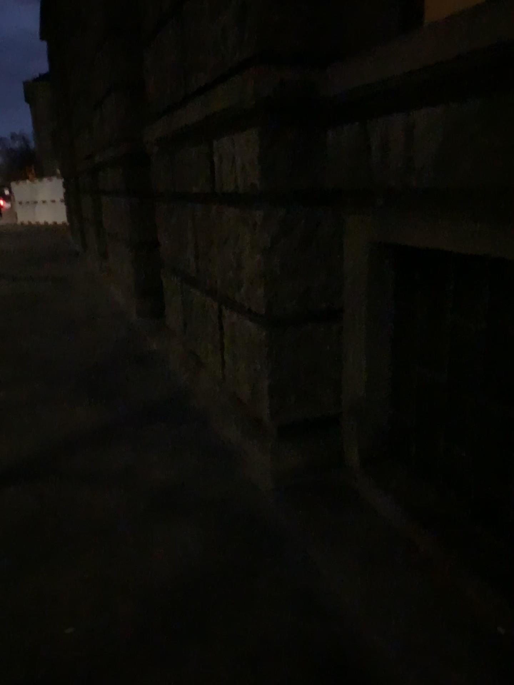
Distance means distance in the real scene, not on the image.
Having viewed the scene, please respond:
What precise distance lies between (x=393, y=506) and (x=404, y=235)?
1.06 metres

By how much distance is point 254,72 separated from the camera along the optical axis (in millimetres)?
2287

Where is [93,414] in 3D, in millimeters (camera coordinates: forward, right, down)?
(3516, -997, 491)

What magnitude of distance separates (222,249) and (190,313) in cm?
98

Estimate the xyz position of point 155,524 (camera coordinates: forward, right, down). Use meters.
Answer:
(2.36, -0.42, 0.78)

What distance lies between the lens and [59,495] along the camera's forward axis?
2.62 m

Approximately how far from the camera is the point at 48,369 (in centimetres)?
441

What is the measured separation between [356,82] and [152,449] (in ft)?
6.63

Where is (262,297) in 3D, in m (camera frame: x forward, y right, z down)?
(2.38, 0.03, -0.16)

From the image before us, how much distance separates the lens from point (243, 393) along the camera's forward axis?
9.64 ft

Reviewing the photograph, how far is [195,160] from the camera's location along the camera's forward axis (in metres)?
3.19

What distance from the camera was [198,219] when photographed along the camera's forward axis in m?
3.28

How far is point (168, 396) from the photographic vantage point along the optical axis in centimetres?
376

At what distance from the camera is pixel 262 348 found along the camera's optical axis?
8.03 ft

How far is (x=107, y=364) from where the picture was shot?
176 inches
